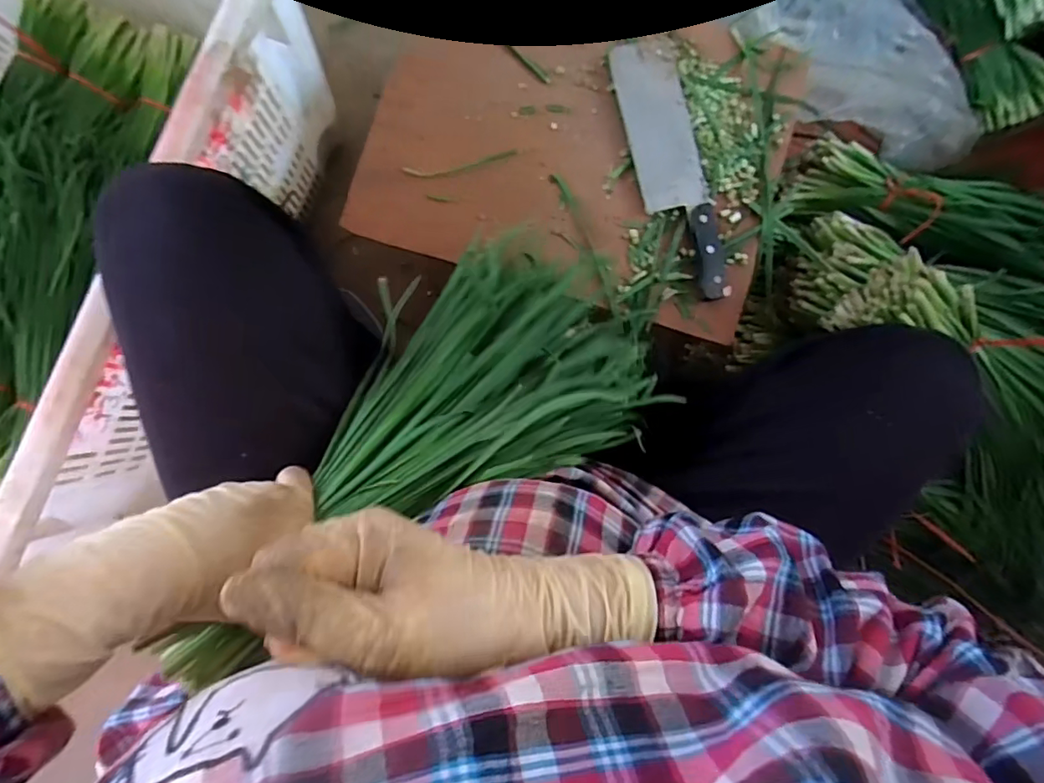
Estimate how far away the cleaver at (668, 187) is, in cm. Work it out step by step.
Opposite edges: (636, 42), (705, 300)
Actual size ≈ 27.6 cm
Apparent size = √((705 - 636)² + (300 - 42)²) = 267 px
Focal length ≈ 540 px
Depth = focal length · actual size / apparent size = 540 · 27.6 / 267 = 55.8 cm
